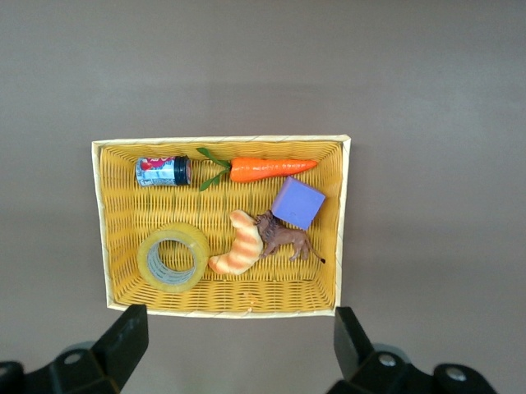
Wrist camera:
Would the gripper have to move left or right to meet the tape near (173,257)?
Answer: left
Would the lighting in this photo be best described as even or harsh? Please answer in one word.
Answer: Even
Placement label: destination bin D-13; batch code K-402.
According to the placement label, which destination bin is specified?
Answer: Bin D-13
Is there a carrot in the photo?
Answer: Yes, there is a carrot in the photo.
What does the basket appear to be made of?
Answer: Woven wicker
